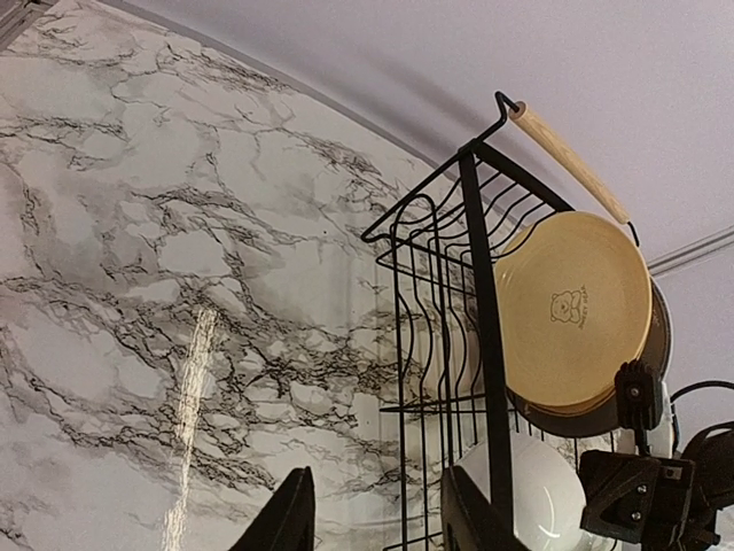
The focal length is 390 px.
<question>Which side edge, right or left, would the white bowl @ <546, 487> leave the frame through if it took the shortest horizontal path out?</question>
<answer>Right</answer>
<question>Would the white bowl @ <546, 487> be on the left or right hand side of a person facing the camera head-on?</question>
<answer>Left</answer>
<question>Suppose the arm on whichever side of the frame is closer handles the dark plate @ <600, 419>. Is that the left-side arm?</question>
<answer>No</answer>
